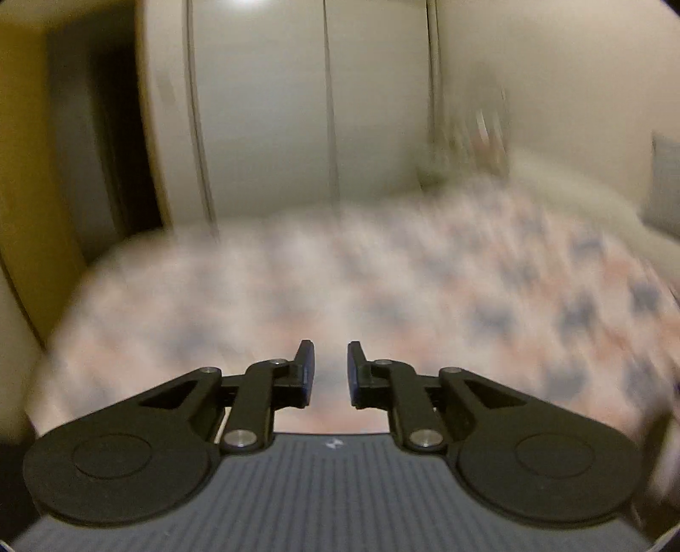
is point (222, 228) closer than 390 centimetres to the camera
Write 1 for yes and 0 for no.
1
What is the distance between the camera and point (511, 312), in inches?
30.4 inches
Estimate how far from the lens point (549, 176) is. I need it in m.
1.307 metres
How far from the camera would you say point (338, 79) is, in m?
1.830 metres
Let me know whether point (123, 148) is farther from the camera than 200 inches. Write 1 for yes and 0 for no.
0
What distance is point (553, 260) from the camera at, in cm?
82.9 centimetres
